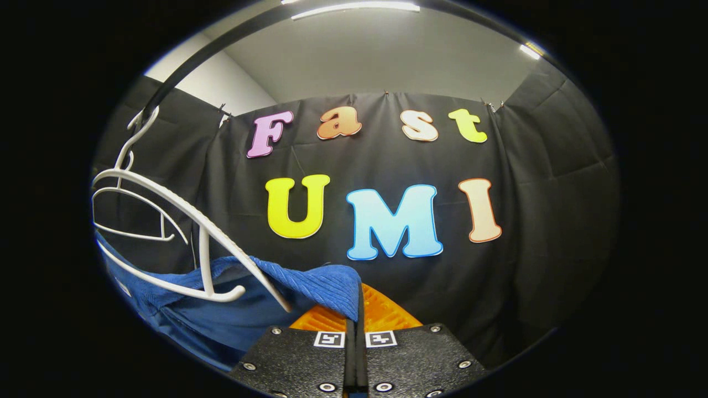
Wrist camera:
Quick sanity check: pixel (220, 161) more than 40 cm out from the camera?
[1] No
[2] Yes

[2]

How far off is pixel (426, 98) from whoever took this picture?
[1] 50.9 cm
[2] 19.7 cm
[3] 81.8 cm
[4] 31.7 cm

[3]

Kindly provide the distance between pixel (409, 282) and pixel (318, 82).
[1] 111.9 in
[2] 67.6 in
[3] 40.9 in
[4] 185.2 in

[1]

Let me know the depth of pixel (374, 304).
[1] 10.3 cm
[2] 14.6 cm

[1]

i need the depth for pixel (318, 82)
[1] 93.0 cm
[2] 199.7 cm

[2]

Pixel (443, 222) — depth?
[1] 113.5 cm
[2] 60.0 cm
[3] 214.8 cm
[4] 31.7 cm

[2]

